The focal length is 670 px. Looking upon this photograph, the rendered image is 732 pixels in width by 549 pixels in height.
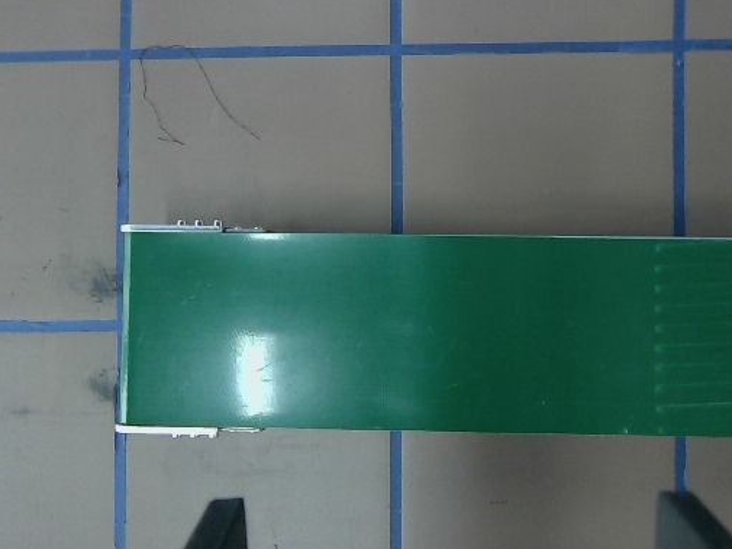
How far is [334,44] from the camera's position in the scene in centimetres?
58.8

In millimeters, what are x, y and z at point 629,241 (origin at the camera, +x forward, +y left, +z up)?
(494, -198, 25)

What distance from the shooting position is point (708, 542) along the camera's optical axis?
120mm

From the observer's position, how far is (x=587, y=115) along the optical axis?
1.863ft

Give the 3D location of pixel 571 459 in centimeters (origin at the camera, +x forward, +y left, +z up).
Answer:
(56.5, -17.5, -15.8)

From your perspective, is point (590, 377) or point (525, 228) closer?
point (590, 377)

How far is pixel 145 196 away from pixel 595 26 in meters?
0.420

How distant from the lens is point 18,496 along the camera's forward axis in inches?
23.88

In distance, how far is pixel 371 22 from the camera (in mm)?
585

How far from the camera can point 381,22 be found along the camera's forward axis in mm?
584

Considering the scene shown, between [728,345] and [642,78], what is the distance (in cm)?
23.7

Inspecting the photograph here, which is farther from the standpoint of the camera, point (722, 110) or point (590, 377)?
point (722, 110)

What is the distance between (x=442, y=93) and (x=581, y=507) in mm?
375

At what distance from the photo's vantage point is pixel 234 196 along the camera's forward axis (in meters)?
0.594

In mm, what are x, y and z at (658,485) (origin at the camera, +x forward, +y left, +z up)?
(558, -247, -179)

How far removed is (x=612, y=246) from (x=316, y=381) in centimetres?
24.5

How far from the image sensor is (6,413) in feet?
1.996

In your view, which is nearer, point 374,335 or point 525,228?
point 374,335

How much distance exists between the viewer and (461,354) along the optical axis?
504 millimetres

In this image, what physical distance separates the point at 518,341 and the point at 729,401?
6.39 inches

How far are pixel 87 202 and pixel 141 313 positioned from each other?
143mm
